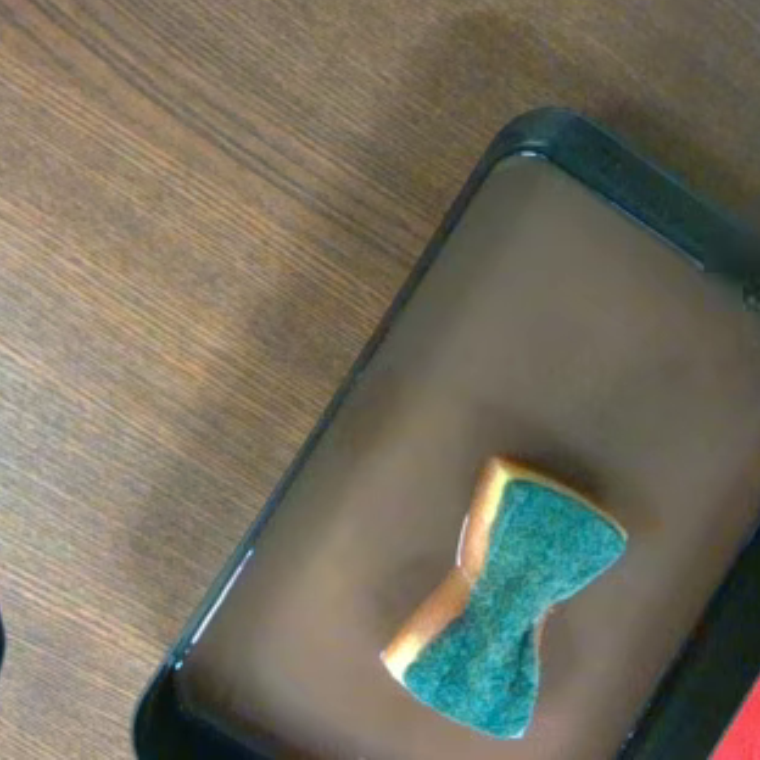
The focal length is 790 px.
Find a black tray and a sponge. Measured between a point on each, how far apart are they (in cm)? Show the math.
Black tray: at (693, 702), depth ≈ 31.0 cm
Sponge: at (541, 541), depth ≈ 28.6 cm
Difference in the image plane ≈ 9.6 cm
Depth difference = 31.0 − 28.6 = 2.4 cm
Straight-line distance = √(difference in the image plane² + depth difference²) = √(9.6² + 2.4²) = 9.9 cm
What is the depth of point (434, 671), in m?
0.284
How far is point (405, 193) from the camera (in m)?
0.310
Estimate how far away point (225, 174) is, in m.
0.302
